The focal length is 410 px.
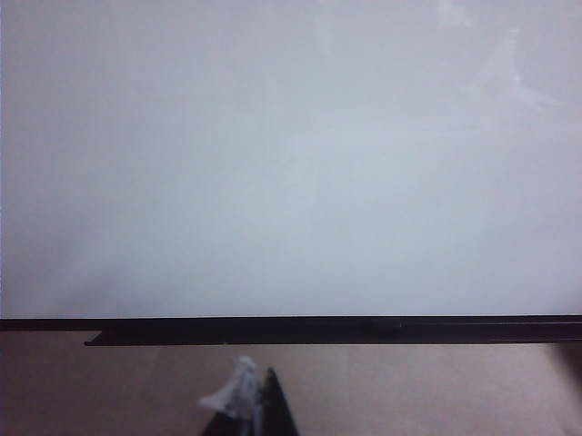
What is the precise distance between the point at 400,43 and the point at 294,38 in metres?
0.08

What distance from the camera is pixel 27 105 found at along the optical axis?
13.77 inches

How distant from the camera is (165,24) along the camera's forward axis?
0.32m

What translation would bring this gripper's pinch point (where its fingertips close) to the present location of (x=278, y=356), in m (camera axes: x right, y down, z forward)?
(-0.010, 0.093, 0.300)

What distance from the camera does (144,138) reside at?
360mm

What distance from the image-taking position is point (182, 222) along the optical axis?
0.40 metres

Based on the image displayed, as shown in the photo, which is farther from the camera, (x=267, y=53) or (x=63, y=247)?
(x=63, y=247)

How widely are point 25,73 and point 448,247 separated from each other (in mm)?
403

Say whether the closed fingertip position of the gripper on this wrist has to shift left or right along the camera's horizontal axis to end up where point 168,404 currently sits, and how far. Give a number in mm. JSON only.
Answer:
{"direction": "left", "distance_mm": 100}

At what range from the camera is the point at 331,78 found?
334 mm

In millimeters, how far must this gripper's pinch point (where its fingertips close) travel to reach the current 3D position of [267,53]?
288

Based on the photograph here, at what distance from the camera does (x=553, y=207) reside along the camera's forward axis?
0.38 metres

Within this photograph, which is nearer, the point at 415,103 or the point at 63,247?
the point at 415,103

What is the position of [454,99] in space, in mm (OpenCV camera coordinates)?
(128, -98, 341)

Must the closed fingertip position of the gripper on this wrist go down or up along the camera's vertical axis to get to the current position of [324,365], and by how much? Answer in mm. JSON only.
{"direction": "down", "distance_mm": 98}

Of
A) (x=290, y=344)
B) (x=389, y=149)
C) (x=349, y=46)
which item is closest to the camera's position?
(x=349, y=46)

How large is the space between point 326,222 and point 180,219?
13.9 centimetres

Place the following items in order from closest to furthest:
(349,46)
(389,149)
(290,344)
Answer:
(349,46), (389,149), (290,344)

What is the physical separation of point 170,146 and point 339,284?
212mm

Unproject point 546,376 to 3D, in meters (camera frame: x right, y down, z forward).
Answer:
(0.220, 0.140, 0.367)

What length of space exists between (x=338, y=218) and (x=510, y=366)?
8.09 inches

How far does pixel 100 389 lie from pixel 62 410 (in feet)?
0.10

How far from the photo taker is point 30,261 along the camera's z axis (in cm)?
41.7

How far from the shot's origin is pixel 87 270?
1.381ft

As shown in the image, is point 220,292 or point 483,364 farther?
point 220,292

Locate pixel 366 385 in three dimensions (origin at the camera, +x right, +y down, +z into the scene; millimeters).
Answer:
(59, 146, 362)

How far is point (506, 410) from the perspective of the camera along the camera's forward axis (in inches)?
13.30
